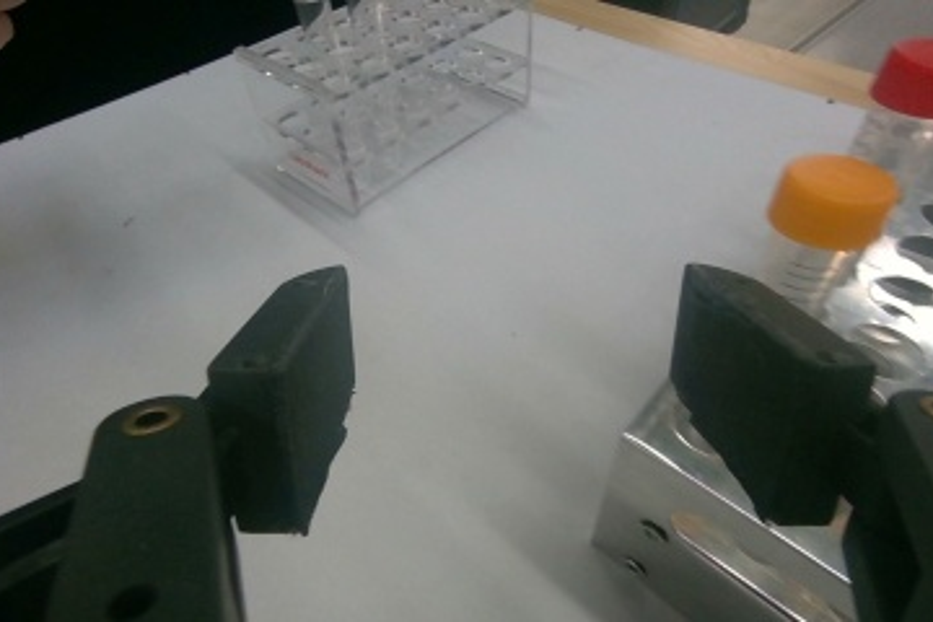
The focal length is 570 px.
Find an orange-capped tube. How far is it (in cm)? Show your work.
Position in the image: (835, 198)
Opposite edges: (773, 202), (862, 249)
Span in the image = sqrt((862 - 773)^2 + (249 - 202)^2) = 101 px
Actual span ≈ 1.9 cm
Depth = focal length * actual span / span in the image = 570 * 1.9 / 101 = 10.7 cm
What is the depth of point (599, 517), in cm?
17.2
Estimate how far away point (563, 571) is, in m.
0.185
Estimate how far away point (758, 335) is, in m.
0.077
